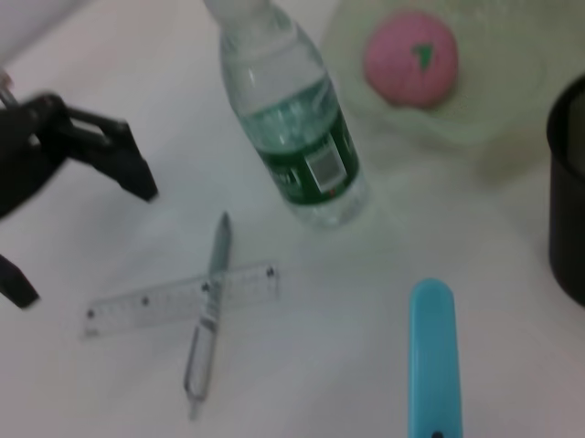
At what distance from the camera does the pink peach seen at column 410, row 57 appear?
Its depth is about 38.1 cm.
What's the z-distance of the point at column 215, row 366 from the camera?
35.5 cm or so.
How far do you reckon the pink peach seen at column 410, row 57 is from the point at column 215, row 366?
I get 24.5 cm.
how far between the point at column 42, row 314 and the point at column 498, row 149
About 35.9 cm, straight-line.
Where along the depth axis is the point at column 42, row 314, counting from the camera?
It's 43.2 cm away.
